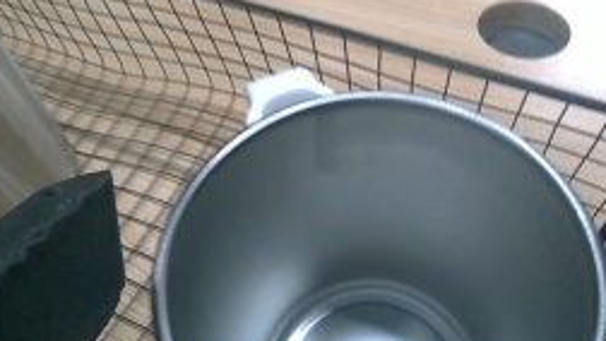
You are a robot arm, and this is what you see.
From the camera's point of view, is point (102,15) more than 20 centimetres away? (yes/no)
yes
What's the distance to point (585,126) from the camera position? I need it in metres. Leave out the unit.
0.245
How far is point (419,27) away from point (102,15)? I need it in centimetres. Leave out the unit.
19.5
